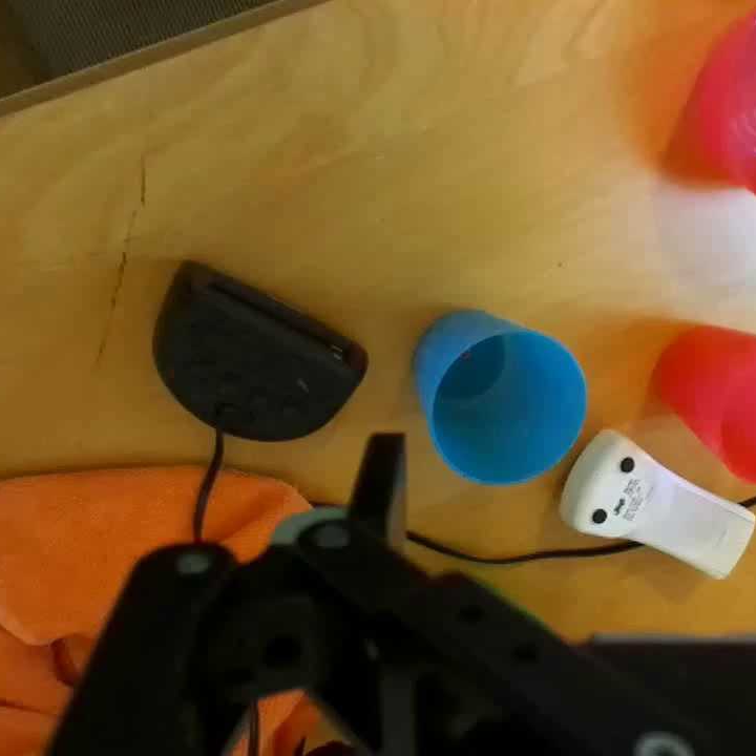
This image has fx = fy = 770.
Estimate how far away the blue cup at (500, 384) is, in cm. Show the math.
Real size ≈ 8.5 cm
Edge pixels: (465, 476), (523, 327)
Apparent size = √((523 − 465)² + (476 − 327)²) = 160 px
Distance from the camera = focal length × real size / apparent size = 770 × 8.5 / 160 = 40.9 cm
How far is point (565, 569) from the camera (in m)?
0.504
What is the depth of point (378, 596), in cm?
9.7
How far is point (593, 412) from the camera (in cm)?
46.8
